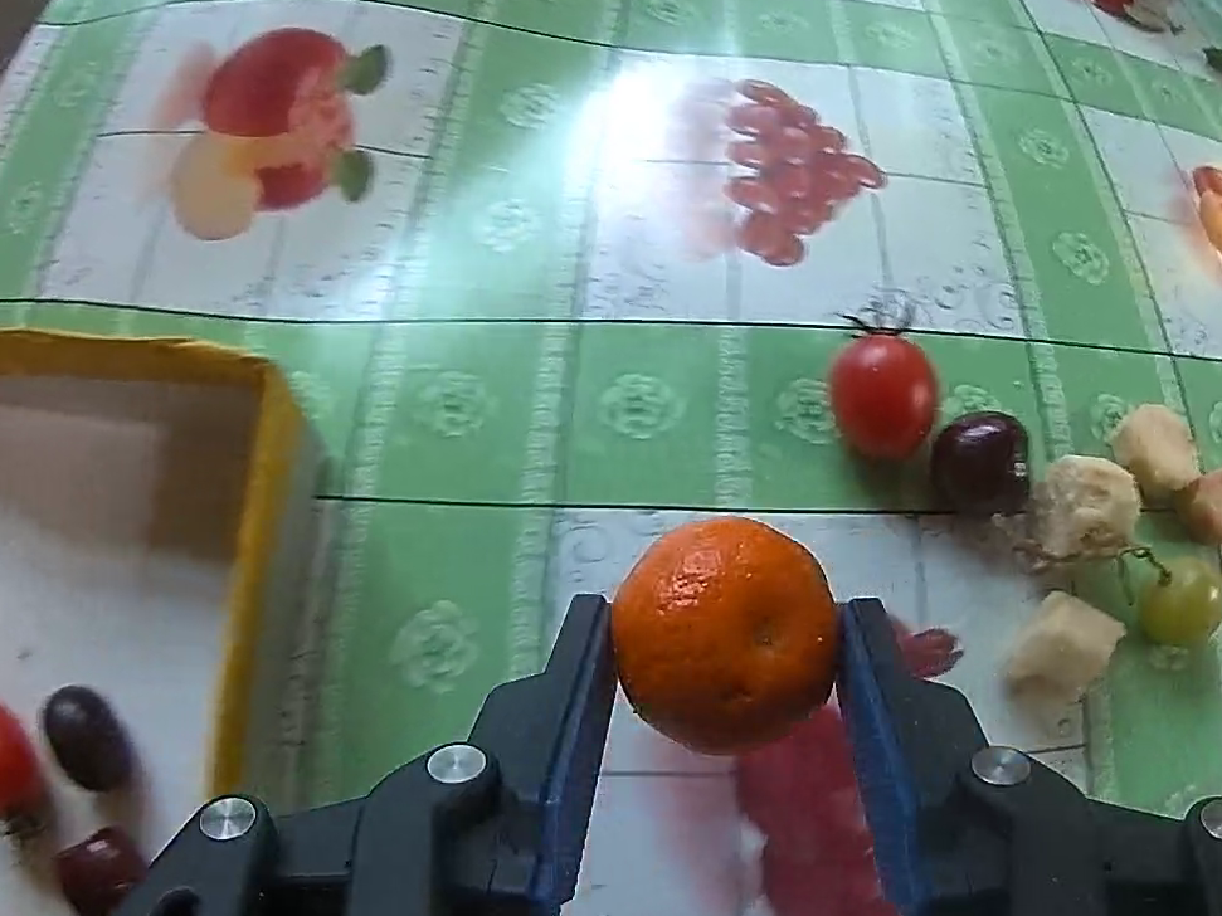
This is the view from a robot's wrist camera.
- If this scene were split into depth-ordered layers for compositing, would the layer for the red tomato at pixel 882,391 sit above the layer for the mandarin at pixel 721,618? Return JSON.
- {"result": "no"}
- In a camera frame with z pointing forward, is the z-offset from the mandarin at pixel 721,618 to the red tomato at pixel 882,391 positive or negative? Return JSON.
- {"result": "positive"}
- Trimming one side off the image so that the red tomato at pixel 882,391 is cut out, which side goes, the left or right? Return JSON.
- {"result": "right"}
